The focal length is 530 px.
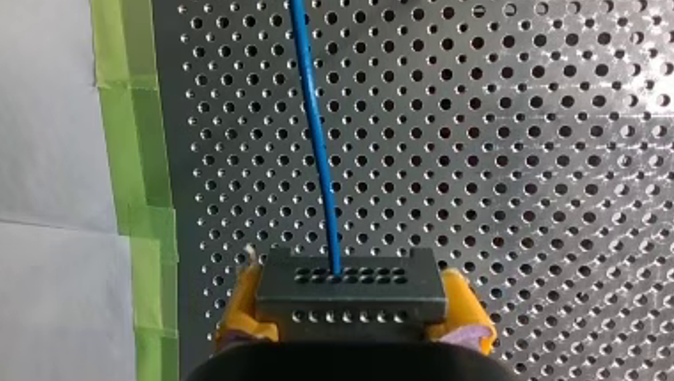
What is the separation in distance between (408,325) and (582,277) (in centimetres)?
31.8

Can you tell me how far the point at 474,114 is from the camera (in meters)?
0.38

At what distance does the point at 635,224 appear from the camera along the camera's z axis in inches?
14.58

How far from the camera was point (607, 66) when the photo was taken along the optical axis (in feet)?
1.16

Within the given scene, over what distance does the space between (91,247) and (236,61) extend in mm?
204

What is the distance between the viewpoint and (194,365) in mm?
459

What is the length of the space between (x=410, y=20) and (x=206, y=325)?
0.954 ft

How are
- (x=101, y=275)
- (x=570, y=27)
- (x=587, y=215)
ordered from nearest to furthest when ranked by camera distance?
(x=570, y=27) → (x=587, y=215) → (x=101, y=275)

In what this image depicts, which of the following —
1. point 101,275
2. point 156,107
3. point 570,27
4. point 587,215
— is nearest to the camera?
point 570,27

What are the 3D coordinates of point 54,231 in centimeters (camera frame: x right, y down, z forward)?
(-24.0, 3.5, 45.7)

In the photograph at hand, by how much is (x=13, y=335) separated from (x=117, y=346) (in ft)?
0.38

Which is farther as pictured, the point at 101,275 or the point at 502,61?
the point at 101,275

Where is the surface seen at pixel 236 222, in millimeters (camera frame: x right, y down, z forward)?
(-80, 25, 424)

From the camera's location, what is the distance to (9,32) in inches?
16.78

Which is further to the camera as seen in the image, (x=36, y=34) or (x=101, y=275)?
(x=101, y=275)

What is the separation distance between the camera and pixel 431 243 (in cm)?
40.0

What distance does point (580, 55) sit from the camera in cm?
35.6

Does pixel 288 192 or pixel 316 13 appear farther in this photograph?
pixel 288 192

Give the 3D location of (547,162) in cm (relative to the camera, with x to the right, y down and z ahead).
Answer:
(14.7, -2.0, 37.3)

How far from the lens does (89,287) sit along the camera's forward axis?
0.47 m

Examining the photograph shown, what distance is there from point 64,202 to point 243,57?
19.9cm

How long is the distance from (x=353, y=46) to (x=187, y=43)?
0.12 metres

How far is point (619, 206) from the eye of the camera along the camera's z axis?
370 mm
